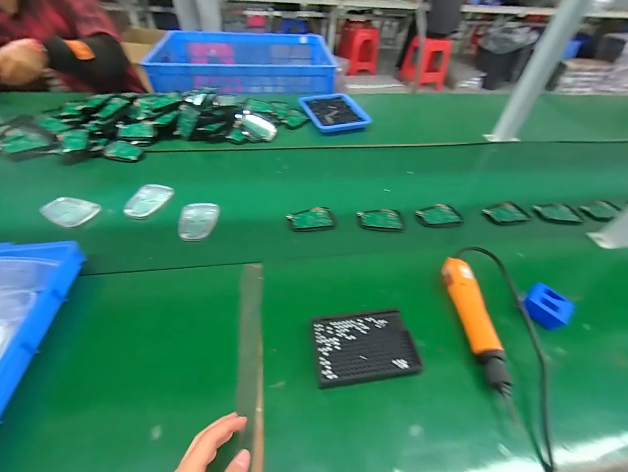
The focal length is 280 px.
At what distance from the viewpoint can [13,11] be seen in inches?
35.18

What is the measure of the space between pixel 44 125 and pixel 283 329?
851 millimetres

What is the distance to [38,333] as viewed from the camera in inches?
15.09

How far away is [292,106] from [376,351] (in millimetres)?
837

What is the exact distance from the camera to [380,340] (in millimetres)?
400

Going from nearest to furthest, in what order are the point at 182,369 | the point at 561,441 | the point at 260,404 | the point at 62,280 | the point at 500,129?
the point at 260,404, the point at 62,280, the point at 182,369, the point at 561,441, the point at 500,129

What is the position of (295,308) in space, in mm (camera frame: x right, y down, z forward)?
(-46, 182, 711)

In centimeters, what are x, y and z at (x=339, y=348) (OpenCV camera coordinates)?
(3.5, 15.4, 39.0)

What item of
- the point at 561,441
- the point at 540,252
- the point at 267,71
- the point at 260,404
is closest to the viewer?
the point at 260,404

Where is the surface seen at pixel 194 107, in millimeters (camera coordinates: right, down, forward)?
(-329, -356, 784)

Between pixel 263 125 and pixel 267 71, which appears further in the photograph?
pixel 267 71

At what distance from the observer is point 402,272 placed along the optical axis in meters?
0.713

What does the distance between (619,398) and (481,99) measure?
82.7cm

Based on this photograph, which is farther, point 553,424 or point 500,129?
point 500,129

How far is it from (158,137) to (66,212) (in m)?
0.320

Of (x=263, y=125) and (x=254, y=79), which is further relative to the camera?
(x=254, y=79)

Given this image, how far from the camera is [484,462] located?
315 mm

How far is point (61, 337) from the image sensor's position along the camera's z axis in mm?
395

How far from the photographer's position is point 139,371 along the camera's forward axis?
45.1 cm

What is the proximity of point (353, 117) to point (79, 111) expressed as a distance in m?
0.775

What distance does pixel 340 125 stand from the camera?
880mm

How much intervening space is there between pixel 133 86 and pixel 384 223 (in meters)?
1.371

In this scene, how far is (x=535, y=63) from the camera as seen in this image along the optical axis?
0.755 metres
